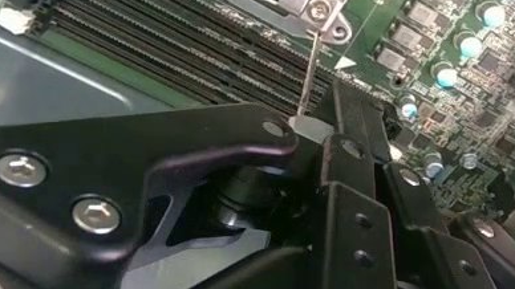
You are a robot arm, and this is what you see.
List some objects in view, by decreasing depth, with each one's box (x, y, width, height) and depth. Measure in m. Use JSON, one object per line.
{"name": "cylindrical capacitor", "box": [459, 152, 20, 19], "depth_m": 0.239}
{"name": "cylindrical capacitor", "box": [423, 151, 20, 28], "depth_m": 0.232}
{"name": "cylindrical capacitor", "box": [397, 94, 21, 27], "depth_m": 0.217}
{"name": "cylindrical capacitor", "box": [431, 60, 27, 29], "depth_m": 0.209}
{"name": "cylindrical capacitor", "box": [455, 33, 28, 27], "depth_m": 0.203}
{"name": "cylindrical capacitor", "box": [477, 0, 30, 29], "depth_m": 0.197}

